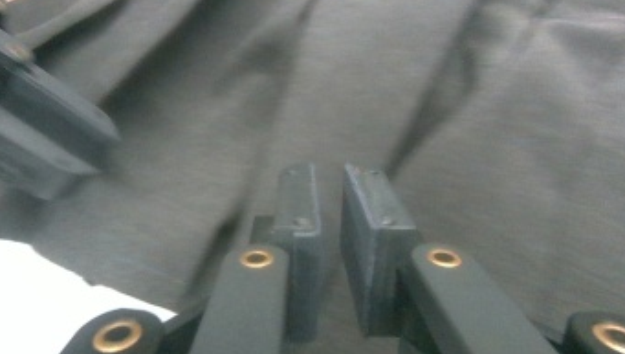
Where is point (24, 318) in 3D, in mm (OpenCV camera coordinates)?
(-141, 69, 189)

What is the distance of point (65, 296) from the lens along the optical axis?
0.192m

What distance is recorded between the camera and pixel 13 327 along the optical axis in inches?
7.37

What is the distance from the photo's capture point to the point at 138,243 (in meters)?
0.166

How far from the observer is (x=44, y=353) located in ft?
0.596

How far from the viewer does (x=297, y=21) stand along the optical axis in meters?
0.190

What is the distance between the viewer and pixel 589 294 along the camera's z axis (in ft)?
0.459

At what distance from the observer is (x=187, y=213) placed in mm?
169

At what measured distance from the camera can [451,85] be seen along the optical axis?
18.2 cm

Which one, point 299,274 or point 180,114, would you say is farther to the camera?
point 180,114

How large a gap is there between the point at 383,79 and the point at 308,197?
10.0 cm

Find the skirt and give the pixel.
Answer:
(501, 131)

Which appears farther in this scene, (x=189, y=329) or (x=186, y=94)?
(x=186, y=94)

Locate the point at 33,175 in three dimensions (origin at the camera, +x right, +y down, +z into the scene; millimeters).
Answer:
(-107, -1, 147)

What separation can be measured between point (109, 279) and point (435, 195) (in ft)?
0.461

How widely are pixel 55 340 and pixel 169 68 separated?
0.466ft

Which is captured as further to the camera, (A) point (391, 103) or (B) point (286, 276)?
(A) point (391, 103)
